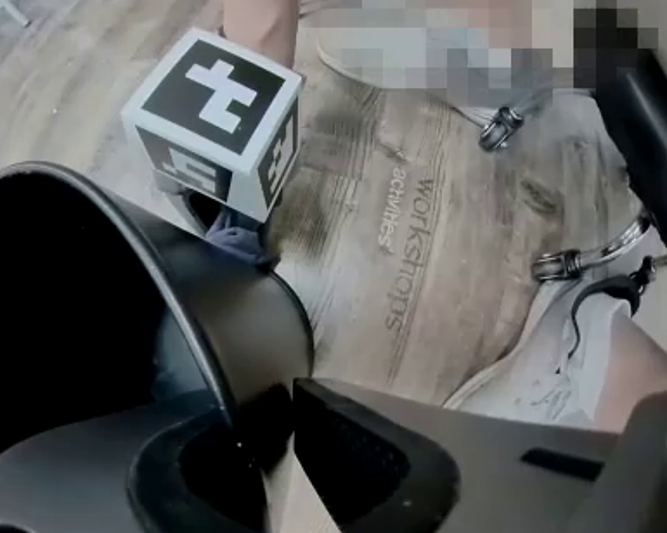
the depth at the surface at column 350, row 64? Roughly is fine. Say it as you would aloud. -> Thirty-three centimetres
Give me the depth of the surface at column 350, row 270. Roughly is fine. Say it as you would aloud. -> Thirty-one centimetres
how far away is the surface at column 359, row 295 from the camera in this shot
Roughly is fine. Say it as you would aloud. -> Thirty-one centimetres
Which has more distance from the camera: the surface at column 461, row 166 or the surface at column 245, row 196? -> The surface at column 461, row 166
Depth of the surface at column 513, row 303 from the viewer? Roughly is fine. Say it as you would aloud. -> Thirty-one centimetres
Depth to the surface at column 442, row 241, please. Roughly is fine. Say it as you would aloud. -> Thirty-two centimetres
